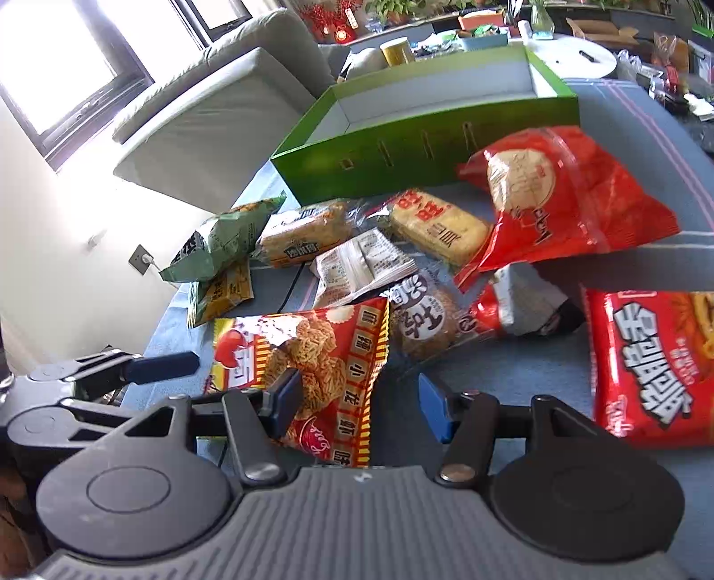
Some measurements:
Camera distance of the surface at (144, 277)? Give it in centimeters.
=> 103
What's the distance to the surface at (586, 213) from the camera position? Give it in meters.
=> 0.15
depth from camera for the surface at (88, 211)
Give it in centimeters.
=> 82
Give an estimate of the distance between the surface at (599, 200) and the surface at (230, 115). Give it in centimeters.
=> 64
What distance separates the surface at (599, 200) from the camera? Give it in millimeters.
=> 142
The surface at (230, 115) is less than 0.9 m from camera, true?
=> Yes
